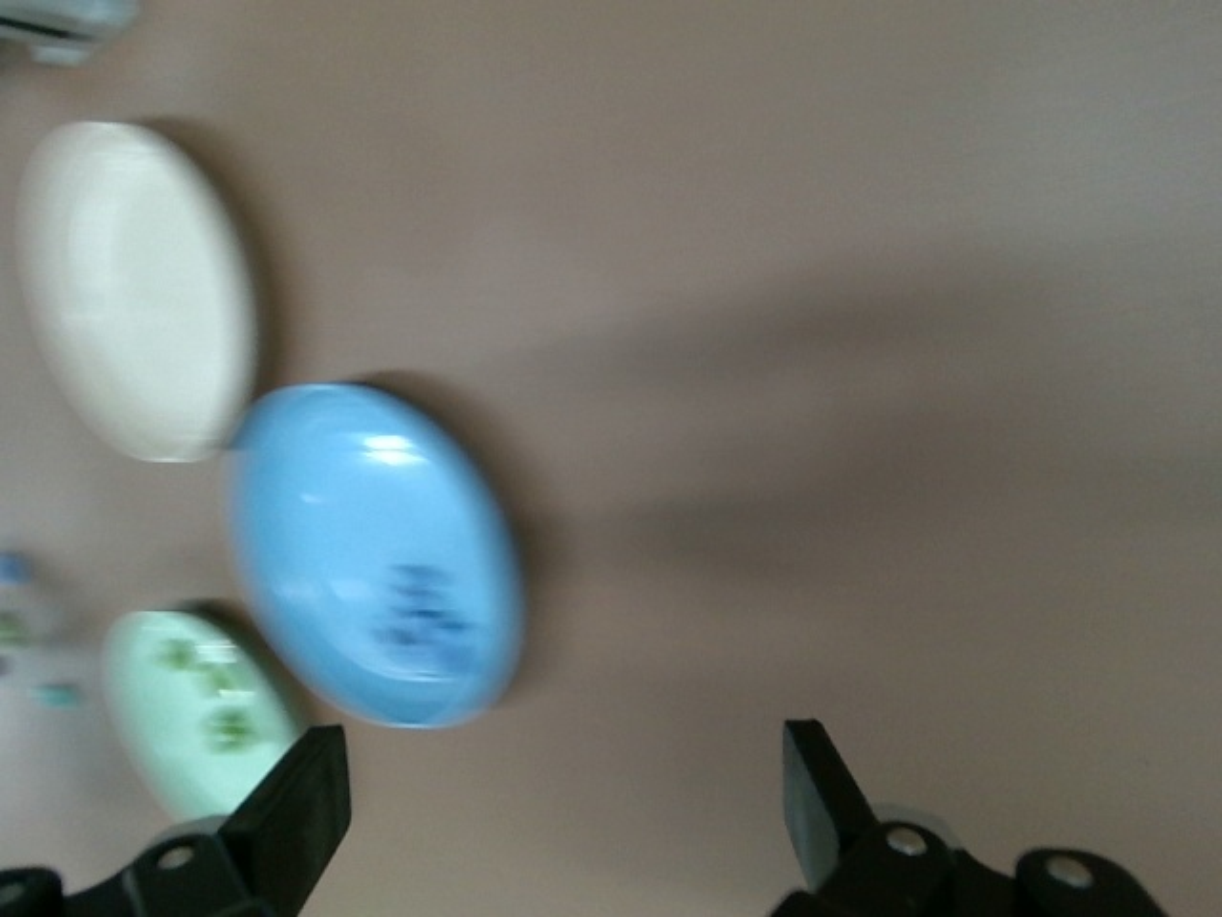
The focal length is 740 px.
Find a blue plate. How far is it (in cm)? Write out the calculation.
Position in the image: (371, 533)
Edge pixels: (342, 385), (410, 726)
Span in the image = √((410 − 342)² + (726 − 385)²) = 348 px
True span ≈ 19.5 cm
Distance from the camera = focal length × true span / span in the image = 740 × 19.5 / 348 = 41.5 cm
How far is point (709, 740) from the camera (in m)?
0.35
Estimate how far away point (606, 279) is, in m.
0.31
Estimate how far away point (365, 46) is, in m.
0.34
